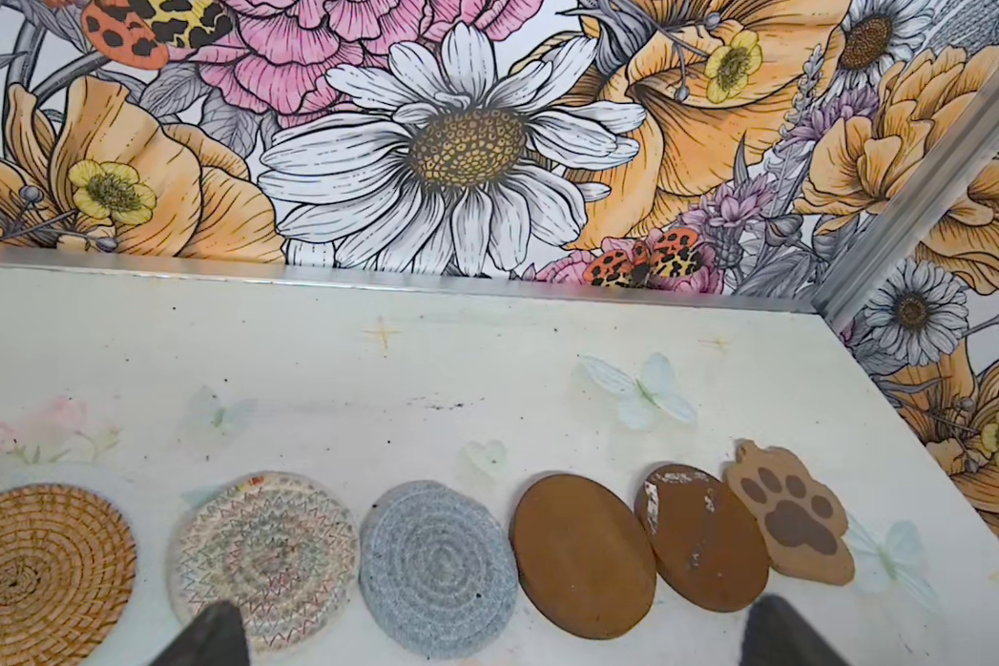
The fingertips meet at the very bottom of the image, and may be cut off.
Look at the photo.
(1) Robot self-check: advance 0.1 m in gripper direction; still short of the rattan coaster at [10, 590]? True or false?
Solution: True
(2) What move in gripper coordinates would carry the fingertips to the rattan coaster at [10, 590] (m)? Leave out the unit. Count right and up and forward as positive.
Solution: [-0.25, -0.20, 0.17]
